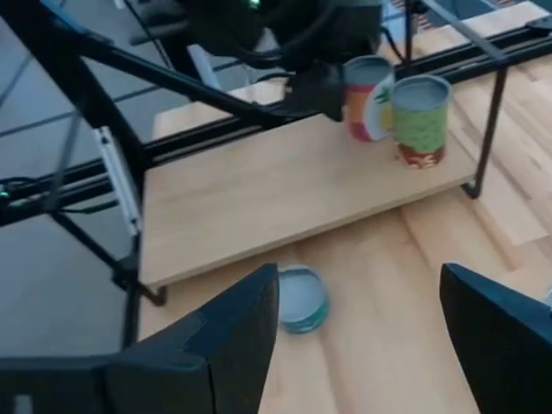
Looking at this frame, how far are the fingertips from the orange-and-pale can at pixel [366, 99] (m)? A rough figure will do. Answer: 0.38
